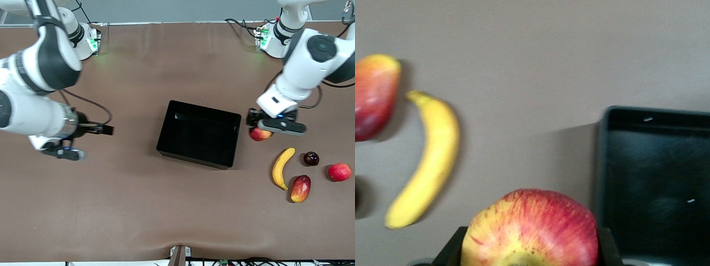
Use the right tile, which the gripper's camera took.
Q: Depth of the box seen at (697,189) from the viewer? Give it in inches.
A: about 16.6 in
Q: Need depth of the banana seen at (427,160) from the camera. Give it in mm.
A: about 402 mm
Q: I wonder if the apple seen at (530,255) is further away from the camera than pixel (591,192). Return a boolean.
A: false
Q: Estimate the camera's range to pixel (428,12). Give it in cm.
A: about 44.9 cm
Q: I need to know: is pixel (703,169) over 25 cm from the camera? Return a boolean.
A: true
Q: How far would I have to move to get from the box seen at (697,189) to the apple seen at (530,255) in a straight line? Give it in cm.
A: about 38.8 cm
